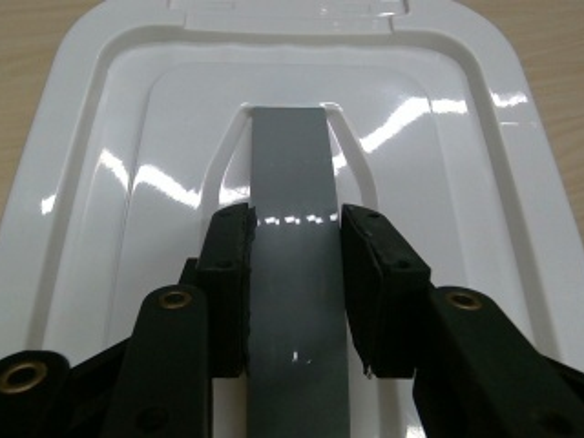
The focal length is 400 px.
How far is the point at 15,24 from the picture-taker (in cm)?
27.1

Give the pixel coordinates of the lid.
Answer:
(103, 183)

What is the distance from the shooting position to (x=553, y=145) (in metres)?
0.275

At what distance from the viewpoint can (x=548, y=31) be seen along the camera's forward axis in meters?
0.335

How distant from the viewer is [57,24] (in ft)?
0.905

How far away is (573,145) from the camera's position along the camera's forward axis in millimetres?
277

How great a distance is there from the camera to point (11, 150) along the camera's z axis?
0.223 meters

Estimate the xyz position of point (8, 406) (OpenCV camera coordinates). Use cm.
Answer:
(-3.6, 2.4, 4.7)

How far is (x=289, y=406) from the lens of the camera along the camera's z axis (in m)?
0.088

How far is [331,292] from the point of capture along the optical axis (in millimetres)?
103

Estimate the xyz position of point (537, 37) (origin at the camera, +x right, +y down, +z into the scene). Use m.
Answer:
(0.196, -0.146, 0.330)
